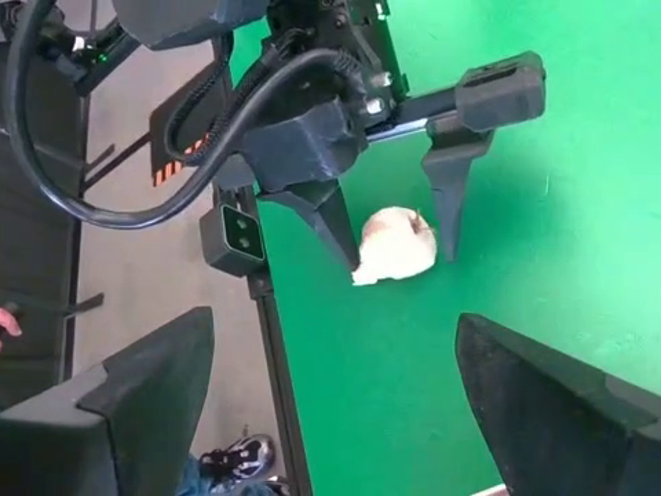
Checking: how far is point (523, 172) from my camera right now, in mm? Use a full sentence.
The distance between the lens and point (523, 172) is 283 mm.
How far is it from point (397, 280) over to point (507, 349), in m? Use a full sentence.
From point (397, 280) to point (507, 349) it is 0.214 m.
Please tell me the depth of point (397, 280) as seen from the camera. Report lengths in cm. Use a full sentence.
From the lens, point (397, 280) is about 30.2 cm away.
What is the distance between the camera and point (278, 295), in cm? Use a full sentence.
The distance between the lens and point (278, 295) is 34.7 cm.
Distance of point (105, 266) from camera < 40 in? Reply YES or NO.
NO
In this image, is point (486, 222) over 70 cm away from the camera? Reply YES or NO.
NO
